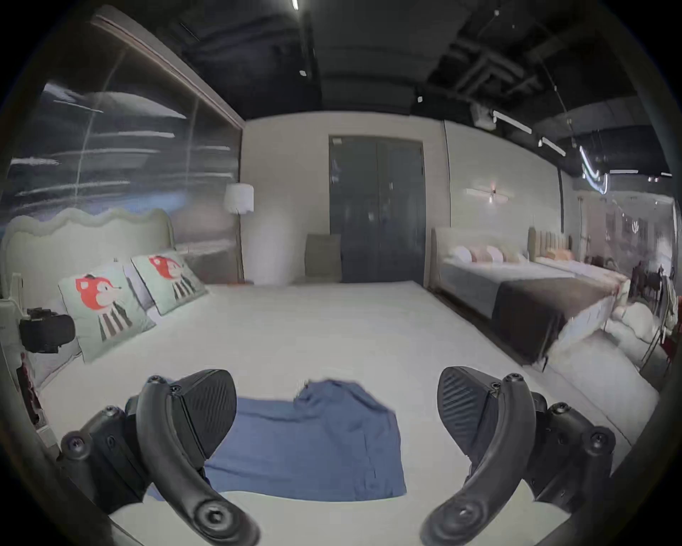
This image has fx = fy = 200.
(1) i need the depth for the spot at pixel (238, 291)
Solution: ~49 inches
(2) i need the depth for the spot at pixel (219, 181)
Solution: ~84 inches
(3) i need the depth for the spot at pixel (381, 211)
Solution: ~111 inches
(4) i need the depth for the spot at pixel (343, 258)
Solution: ~116 inches
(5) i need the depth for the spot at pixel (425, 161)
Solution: ~104 inches
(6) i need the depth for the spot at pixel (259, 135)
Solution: ~99 inches
